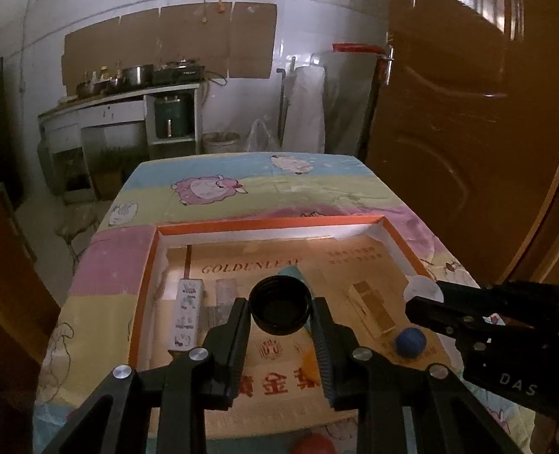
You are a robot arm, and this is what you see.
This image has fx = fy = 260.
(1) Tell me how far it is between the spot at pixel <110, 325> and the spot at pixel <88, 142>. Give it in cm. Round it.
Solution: About 178 centimetres.
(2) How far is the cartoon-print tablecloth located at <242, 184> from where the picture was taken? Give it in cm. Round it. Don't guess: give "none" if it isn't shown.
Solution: Somewhere near 45 centimetres.
